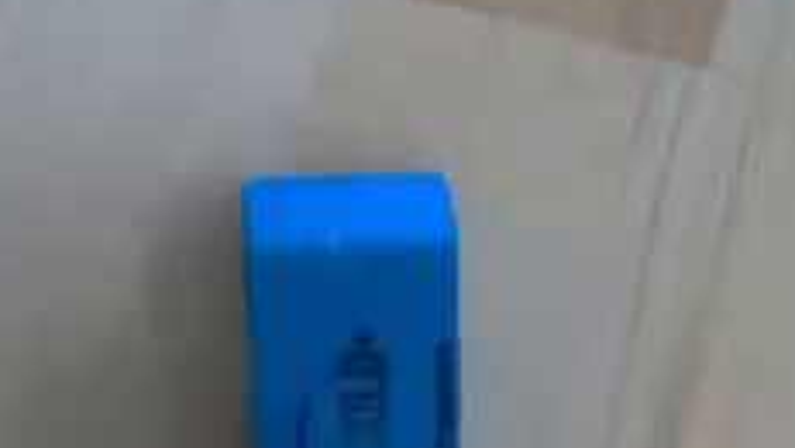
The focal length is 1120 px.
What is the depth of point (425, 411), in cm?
9.6
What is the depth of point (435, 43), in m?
0.106
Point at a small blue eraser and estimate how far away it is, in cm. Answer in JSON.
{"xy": [352, 232], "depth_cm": 9.3}
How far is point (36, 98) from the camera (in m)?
0.104
